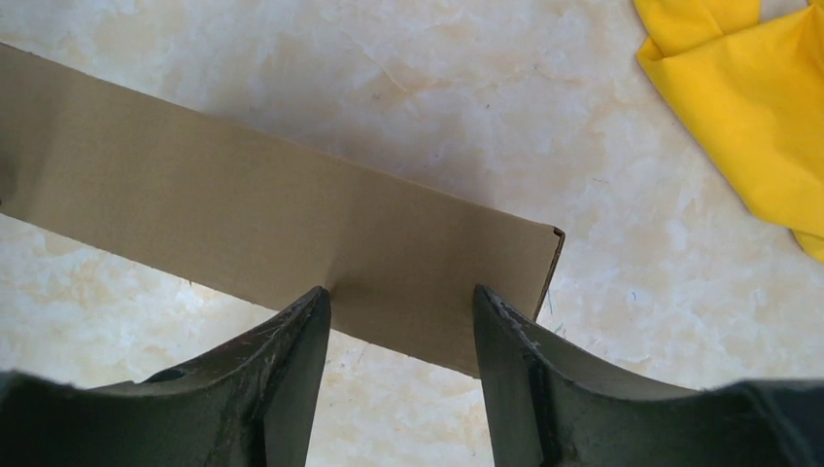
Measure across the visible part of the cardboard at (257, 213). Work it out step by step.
Real span ~ 5.9 cm
Opposite edges: (231, 294), (282, 140)
Apparent span = sqrt((282 - 231)**2 + (294 - 140)**2) = 162 px
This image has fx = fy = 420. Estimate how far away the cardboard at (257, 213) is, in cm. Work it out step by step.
Depth = focal length * real span / apparent span = 420 * 5.9 / 162 = 15.3 cm
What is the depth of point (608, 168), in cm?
32.4
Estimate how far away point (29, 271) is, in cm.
35.6
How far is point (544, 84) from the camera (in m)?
0.322
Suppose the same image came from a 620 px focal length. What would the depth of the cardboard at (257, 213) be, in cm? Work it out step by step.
Depth = focal length * real span / apparent span = 620 * 5.9 / 162 = 22.6 cm
